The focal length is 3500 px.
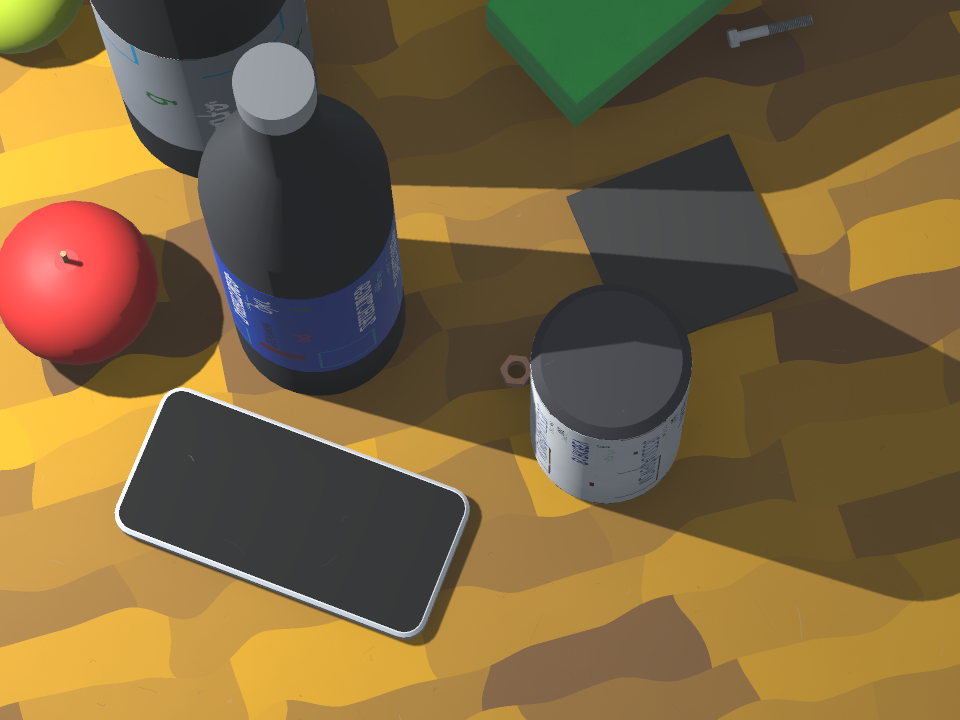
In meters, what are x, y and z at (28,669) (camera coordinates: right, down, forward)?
(-0.196, 0.134, 1.518)

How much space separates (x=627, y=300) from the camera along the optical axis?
1432mm

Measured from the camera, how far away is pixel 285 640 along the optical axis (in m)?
1.520

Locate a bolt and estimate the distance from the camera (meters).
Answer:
[766,30], 1.586 meters

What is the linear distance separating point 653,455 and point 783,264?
0.137 m

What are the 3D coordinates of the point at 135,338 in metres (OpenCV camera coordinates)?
(-0.150, -0.009, 1.527)

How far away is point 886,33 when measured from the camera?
5.222ft

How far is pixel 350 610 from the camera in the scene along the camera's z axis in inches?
59.65

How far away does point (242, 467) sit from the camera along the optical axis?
60.34 inches

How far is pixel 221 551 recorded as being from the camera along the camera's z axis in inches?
59.95

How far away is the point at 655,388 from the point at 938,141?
0.766ft

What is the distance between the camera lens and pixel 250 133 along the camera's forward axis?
4.245 feet

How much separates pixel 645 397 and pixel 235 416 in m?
0.211

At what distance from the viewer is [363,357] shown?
1.512 m

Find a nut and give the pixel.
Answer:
[512,362]

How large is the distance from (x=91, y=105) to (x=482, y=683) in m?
0.319
